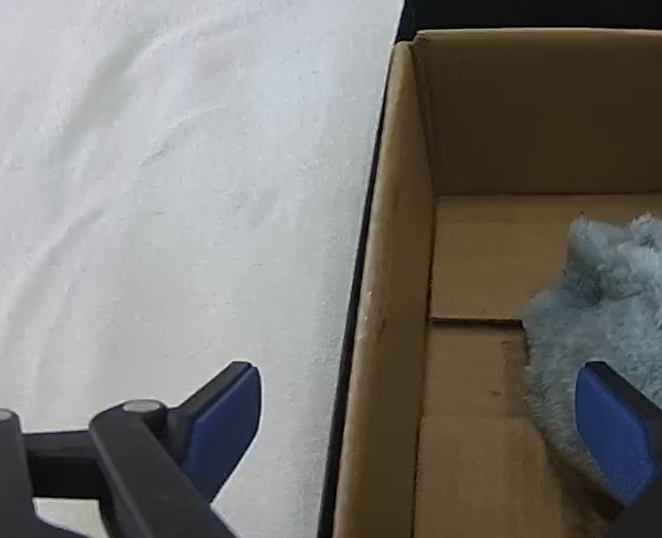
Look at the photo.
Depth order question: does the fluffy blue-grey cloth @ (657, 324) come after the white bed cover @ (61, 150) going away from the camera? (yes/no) No
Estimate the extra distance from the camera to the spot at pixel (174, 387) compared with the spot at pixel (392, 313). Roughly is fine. Close to 99 millimetres.
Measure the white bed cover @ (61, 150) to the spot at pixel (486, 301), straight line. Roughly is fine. approx 308 millimetres
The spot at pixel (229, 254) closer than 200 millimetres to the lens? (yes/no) No
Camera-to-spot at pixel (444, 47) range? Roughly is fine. 241 millimetres from the camera.
